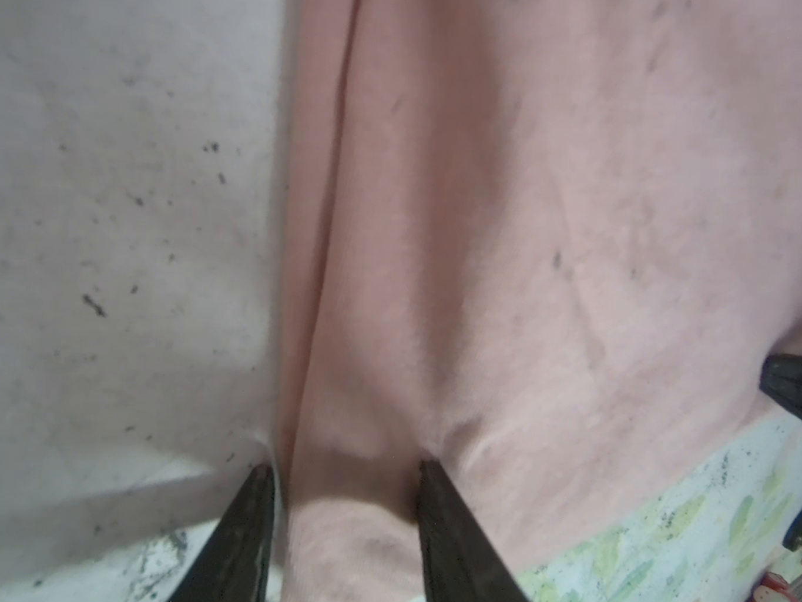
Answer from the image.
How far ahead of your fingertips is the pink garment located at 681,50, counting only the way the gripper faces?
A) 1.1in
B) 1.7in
A
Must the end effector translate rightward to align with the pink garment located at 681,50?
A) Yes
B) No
A
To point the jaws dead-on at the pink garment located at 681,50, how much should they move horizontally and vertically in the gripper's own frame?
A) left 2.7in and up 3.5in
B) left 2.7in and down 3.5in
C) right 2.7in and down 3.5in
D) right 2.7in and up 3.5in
D
